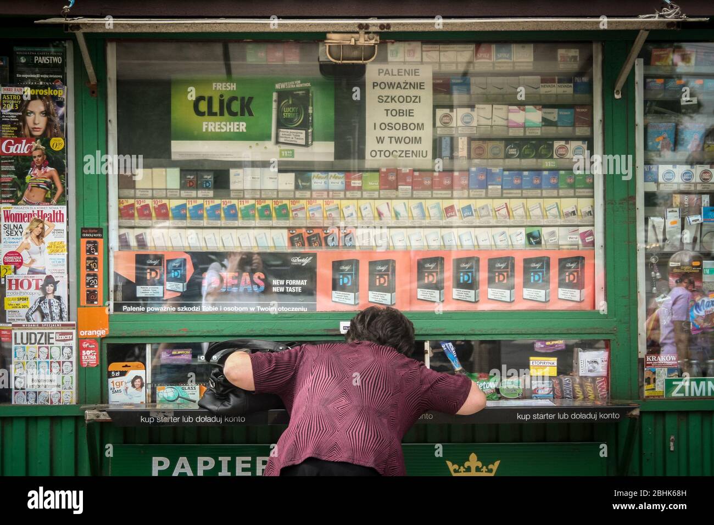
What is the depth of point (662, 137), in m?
4.301
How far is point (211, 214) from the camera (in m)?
4.340
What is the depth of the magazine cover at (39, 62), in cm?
416.0
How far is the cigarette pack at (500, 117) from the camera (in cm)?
436.3
